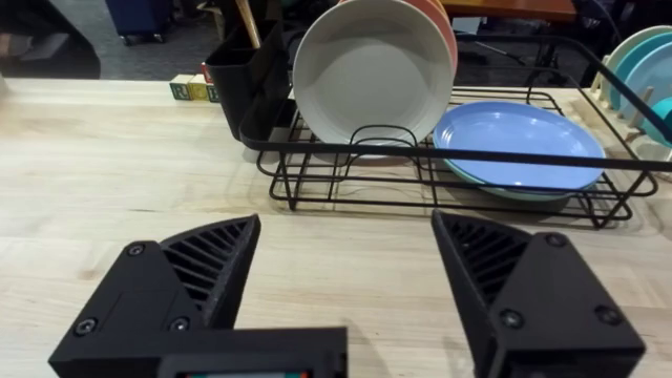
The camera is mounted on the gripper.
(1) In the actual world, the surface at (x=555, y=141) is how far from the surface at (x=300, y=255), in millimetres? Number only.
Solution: 325
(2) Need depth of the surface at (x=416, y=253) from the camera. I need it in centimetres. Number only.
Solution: 37
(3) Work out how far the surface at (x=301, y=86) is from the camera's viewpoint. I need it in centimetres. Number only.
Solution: 44
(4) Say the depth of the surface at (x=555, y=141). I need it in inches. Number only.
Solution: 18
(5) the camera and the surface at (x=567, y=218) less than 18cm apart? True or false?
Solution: False
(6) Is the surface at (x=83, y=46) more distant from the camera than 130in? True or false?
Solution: False
